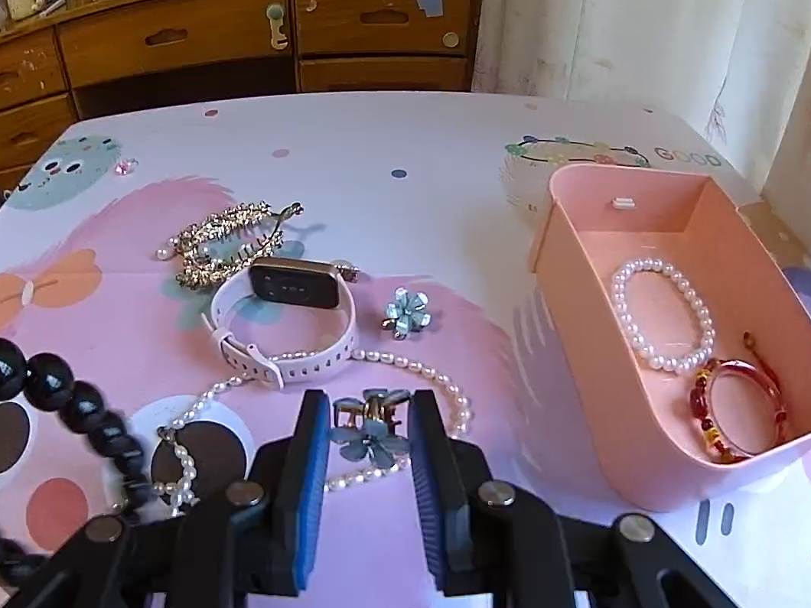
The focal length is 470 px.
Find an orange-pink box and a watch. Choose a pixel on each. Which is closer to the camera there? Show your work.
Orange-pink box: at (648, 440), depth ≈ 13.3 cm
Watch: at (278, 281), depth ≈ 21.8 cm
Compare the depths: 13.3 < 21.8
Closer to the camera: orange-pink box
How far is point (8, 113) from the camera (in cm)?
78.4
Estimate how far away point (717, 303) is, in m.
0.220
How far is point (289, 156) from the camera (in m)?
0.328
